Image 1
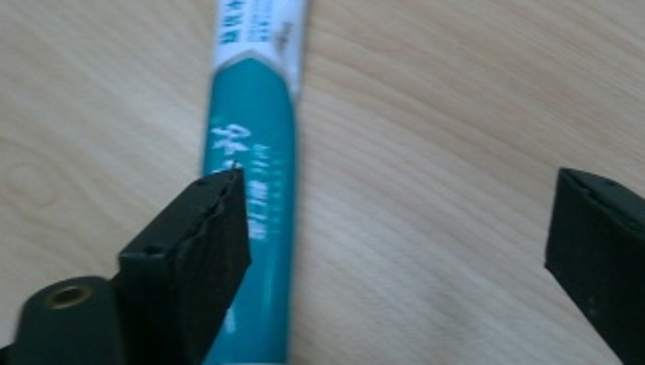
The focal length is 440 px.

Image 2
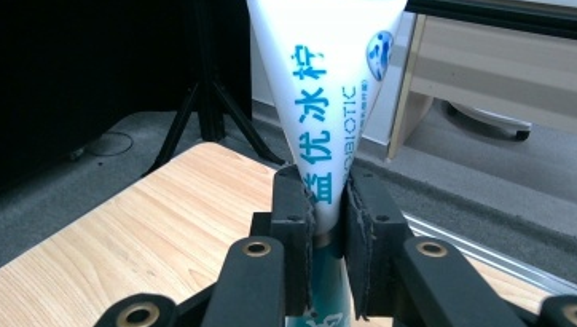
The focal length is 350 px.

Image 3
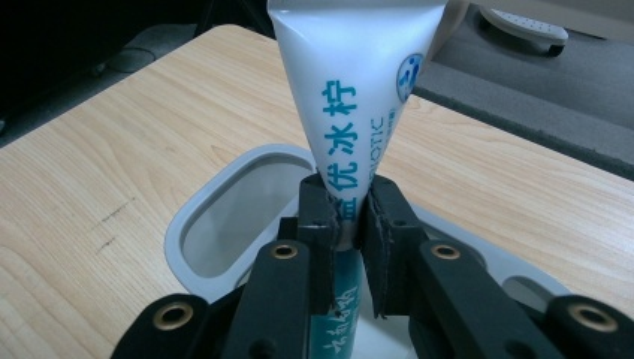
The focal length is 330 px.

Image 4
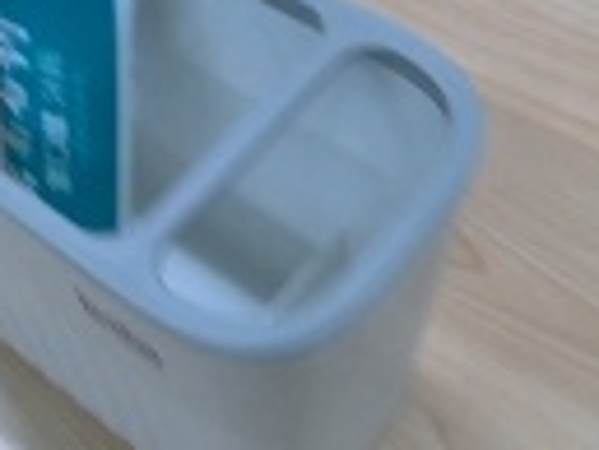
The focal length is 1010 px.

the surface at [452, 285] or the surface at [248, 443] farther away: The surface at [452, 285].
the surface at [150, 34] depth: 0.239 m.
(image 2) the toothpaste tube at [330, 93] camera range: 0.081 m.
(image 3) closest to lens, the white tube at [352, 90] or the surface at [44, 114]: The white tube at [352, 90].
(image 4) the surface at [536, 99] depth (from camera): 0.336 m.
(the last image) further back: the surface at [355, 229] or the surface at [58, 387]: The surface at [58, 387].
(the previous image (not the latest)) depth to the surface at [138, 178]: 0.284 m.
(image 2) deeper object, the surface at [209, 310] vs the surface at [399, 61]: The surface at [399, 61].
